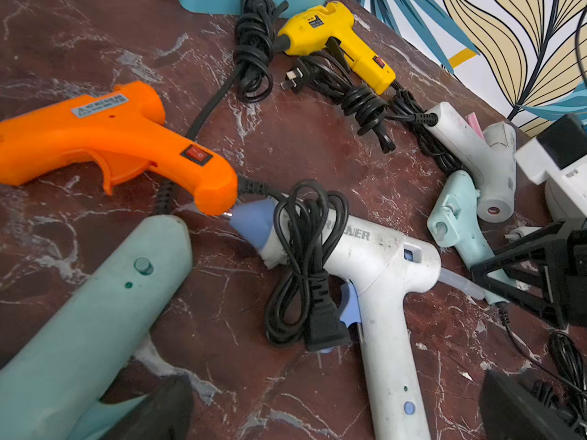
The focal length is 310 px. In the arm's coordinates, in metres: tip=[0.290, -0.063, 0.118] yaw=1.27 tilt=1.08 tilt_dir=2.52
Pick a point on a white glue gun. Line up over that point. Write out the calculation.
White glue gun: at (378, 271)
Going straight down, the gripper lands at: (240, 393)
Error right in the picture ≈ 0.075 m
Error up in the picture ≈ 0.069 m
Picture right, in the arm's axes = (cos(yaw), sin(yaw)) = (cos(1.27), sin(1.27)) = (0.296, 0.955)
Picture up, in the arm's axes = (-sin(yaw), cos(yaw)) = (-0.955, 0.296)
Move = error right * picture right + error up * picture up = 0.075 * (0.296, 0.955) + 0.069 * (-0.955, 0.296) = (-0.044, 0.092) m
Target = tip + move = (0.290, -0.063) + (-0.044, 0.092) = (0.246, 0.029) m
Length of the move = sqrt((-0.044)^2 + 0.092^2) = 0.102 m
Lined up already (within 0.02 m)? 0.102 >= 0.02, so no
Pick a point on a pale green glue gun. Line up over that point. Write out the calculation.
Pale green glue gun: at (33, 358)
Going straight down, the gripper lands at: (240, 393)
Error right in the picture ≈ -0.091 m
Error up in the picture ≈ 0.010 m
Picture right, in the arm's axes = (cos(yaw), sin(yaw)) = (cos(1.27), sin(1.27)) = (0.296, 0.955)
Picture up, in the arm's axes = (-sin(yaw), cos(yaw)) = (-0.955, 0.296)
Move = error right * picture right + error up * picture up = -0.091 * (0.296, 0.955) + 0.010 * (-0.955, 0.296) = (-0.036, -0.084) m
Target = tip + move = (0.290, -0.063) + (-0.036, -0.084) = (0.254, -0.147) m
Length of the move = sqrt((-0.036)^2 + (-0.084)^2) = 0.091 m
Lined up already (within 0.02 m)? 0.091 >= 0.02, so no
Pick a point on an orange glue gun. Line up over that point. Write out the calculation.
Orange glue gun: at (90, 140)
Going straight down, the gripper lands at: (240, 393)
Error right in the picture ≈ -0.105 m
Error up in the picture ≈ 0.113 m
Picture right, in the arm's axes = (cos(yaw), sin(yaw)) = (cos(1.27), sin(1.27)) = (0.296, 0.955)
Picture up, in the arm's axes = (-sin(yaw), cos(yaw)) = (-0.955, 0.296)
Move = error right * picture right + error up * picture up = -0.105 * (0.296, 0.955) + 0.113 * (-0.955, 0.296) = (-0.139, -0.067) m
Target = tip + move = (0.290, -0.063) + (-0.139, -0.067) = (0.151, -0.130) m
Length of the move = sqrt((-0.139)^2 + (-0.067)^2) = 0.154 m
Lined up already (within 0.02 m)? 0.154 >= 0.02, so no
